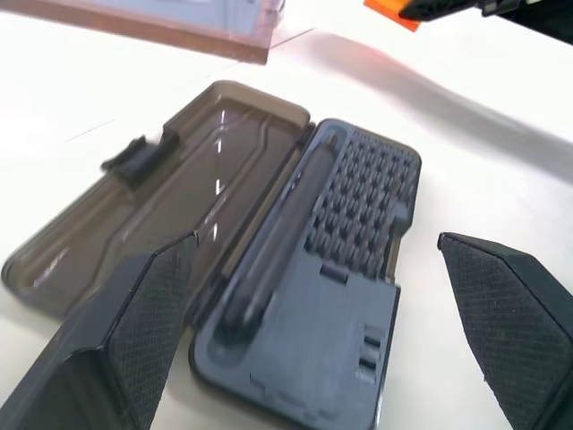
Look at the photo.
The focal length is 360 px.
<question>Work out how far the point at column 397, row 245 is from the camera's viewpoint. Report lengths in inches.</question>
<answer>Somewhere near 7.9 inches.</answer>
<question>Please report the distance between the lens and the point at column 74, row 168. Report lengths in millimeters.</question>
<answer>The depth is 208 millimeters.</answer>
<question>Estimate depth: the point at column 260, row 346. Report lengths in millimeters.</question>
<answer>146 millimeters or so.</answer>
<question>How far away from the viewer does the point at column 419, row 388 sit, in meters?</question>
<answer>0.159 meters or so.</answer>
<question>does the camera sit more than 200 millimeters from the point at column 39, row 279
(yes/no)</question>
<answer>no</answer>
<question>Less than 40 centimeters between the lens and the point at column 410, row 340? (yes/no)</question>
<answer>yes</answer>
